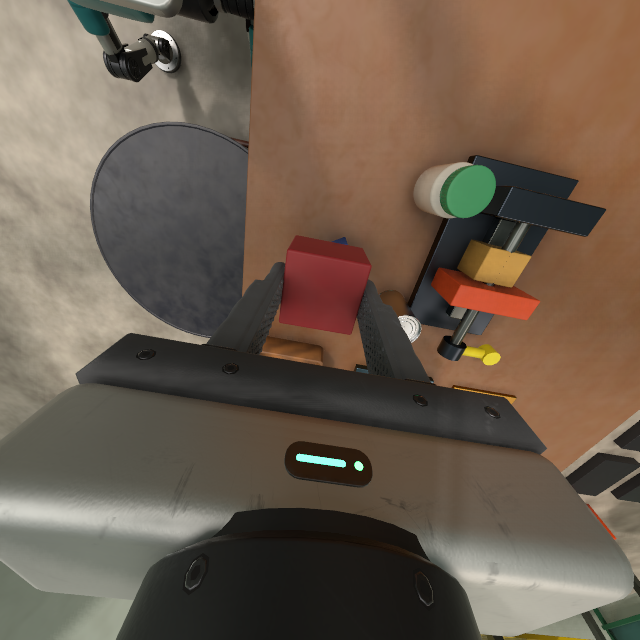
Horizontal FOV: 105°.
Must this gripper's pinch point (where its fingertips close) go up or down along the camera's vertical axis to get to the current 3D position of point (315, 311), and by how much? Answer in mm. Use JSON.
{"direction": "down", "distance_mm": 24}

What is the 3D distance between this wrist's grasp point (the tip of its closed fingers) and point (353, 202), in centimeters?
19.7

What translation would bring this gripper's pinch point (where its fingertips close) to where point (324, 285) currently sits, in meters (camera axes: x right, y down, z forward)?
(0.001, 0.005, -0.029)

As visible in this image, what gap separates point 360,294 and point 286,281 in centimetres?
5.5

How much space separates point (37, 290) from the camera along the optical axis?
1294 mm

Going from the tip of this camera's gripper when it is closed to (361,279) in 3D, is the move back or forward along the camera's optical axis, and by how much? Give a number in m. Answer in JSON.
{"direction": "back", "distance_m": 0.032}

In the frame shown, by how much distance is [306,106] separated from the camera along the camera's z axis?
0.959 ft

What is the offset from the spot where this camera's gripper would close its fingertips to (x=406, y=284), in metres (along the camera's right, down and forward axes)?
(0.140, -0.028, 0.194)

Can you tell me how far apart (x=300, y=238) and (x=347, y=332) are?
3.35 inches

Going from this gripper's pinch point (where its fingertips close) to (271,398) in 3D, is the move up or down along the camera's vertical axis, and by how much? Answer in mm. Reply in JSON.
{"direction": "down", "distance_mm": 51}

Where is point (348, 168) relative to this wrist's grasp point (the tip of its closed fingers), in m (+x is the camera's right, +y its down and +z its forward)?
(0.036, -0.170, 0.116)

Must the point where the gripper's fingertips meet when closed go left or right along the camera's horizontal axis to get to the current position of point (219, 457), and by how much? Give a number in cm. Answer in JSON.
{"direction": "left", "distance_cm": 2.2}

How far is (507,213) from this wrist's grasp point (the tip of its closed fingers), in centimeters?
22.4

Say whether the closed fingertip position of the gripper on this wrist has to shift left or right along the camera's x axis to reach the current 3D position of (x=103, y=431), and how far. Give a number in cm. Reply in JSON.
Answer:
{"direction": "left", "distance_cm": 4.6}

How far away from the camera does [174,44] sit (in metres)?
0.807

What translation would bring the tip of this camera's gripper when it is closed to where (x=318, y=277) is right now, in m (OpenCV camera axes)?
(-0.003, 0.000, -0.032)

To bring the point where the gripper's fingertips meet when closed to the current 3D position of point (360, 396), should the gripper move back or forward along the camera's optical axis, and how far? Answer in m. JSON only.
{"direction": "back", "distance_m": 0.134}

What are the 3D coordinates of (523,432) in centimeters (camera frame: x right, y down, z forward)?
(6.1, 3.4, 7.3)

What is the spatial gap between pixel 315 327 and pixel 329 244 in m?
0.068

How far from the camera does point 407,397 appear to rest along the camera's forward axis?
2.98 inches
